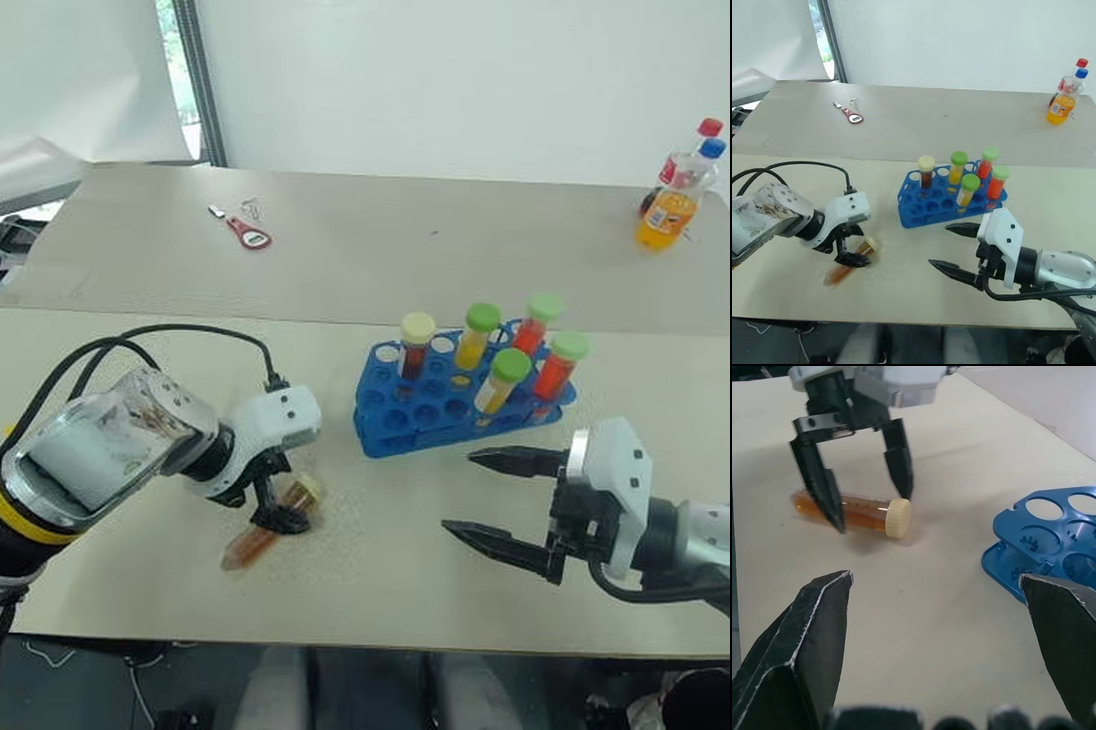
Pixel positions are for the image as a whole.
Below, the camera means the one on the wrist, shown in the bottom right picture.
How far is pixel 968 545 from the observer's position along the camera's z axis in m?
0.264

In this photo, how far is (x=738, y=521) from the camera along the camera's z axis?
279mm

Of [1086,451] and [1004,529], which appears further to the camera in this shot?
[1086,451]

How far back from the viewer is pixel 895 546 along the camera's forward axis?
0.858 ft

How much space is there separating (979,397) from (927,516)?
0.999 feet

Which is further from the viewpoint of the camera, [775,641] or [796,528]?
[796,528]

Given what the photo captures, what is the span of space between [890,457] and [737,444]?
0.244m

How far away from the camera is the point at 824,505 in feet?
0.761

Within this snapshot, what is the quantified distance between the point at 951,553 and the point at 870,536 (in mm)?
74

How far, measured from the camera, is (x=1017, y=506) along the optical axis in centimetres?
22.9

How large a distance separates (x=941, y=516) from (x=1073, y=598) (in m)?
0.218

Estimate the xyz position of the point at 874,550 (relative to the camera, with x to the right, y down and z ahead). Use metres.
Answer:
(-0.034, 0.002, 0.258)

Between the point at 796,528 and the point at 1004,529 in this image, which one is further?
the point at 796,528

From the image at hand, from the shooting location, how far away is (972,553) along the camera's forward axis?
25.8 cm

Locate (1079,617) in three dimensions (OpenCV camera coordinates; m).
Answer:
(0.039, 0.016, 0.070)

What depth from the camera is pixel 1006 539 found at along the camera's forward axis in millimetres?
206

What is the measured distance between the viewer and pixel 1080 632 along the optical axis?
70 millimetres

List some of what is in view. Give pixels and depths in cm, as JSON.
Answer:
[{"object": "rack", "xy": [1077, 562], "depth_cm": 20.5}, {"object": "tube", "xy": [853, 512], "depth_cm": 25.4}]
